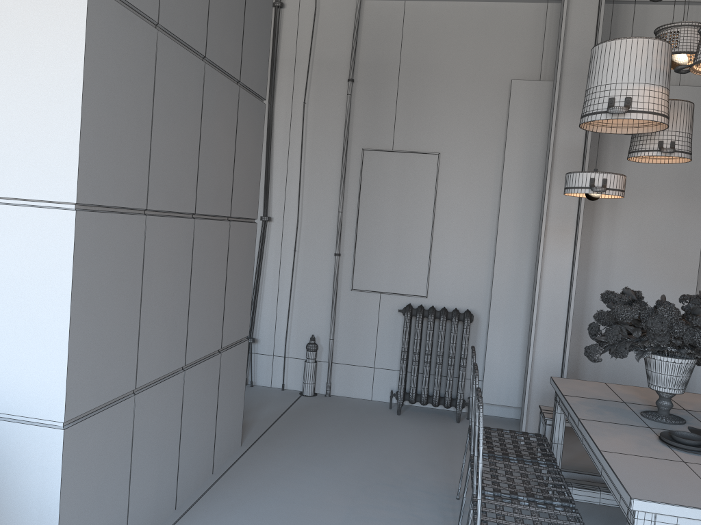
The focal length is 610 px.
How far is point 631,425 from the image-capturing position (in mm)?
2847

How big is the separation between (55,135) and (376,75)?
3.86 metres

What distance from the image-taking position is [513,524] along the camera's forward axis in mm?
2459

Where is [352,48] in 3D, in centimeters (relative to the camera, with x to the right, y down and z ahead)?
(2, -197, 557)

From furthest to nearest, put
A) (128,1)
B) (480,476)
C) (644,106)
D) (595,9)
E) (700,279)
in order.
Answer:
(700,279) → (595,9) → (644,106) → (128,1) → (480,476)

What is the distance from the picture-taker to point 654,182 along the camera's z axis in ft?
16.7

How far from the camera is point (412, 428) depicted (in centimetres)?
502

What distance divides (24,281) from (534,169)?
4.18 metres

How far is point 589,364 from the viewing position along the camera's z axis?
17.2 ft

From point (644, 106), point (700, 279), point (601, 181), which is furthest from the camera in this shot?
point (700, 279)

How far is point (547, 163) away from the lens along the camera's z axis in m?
4.74

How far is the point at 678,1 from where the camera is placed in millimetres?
5078

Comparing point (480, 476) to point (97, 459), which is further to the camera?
point (97, 459)

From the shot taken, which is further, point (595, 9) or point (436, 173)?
point (436, 173)

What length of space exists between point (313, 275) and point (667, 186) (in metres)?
3.18

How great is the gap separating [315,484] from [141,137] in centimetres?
235

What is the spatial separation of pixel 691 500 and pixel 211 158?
2.70 meters

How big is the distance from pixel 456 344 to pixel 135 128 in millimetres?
3519

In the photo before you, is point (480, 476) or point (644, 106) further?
point (644, 106)

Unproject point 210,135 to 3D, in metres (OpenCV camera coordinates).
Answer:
(-0.77, -0.70, 3.32)

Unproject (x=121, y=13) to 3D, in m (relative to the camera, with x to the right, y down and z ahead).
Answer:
(-0.90, -0.98, 2.39)

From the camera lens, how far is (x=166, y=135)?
2833 mm

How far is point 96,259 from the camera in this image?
2375mm
